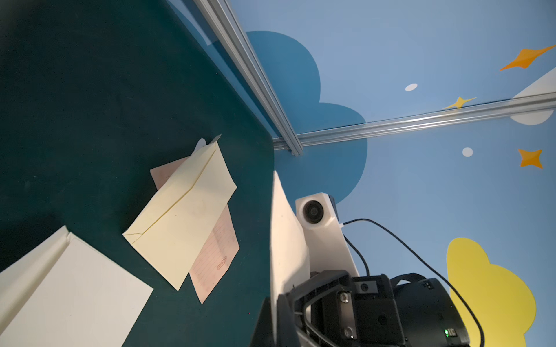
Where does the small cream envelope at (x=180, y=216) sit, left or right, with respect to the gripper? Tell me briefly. Should be left.
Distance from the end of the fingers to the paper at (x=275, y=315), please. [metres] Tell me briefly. 0.019 meters, roughly.
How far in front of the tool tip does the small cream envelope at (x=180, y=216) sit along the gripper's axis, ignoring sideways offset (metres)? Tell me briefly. 0.166 meters in the pointing direction.
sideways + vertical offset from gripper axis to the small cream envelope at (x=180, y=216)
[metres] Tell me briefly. The gripper should go 0.133 meters left and 0.070 meters down.
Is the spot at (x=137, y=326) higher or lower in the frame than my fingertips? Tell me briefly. In the frame, the spot at (x=137, y=326) appears lower than the fingertips.
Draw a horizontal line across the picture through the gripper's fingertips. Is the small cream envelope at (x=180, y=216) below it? No.
